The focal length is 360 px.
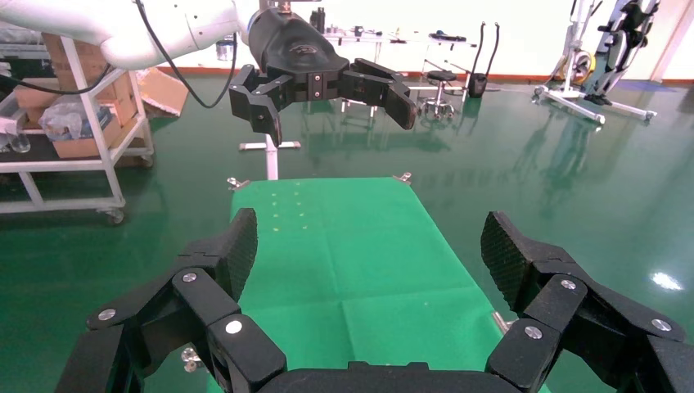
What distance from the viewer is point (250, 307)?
2.815 feet
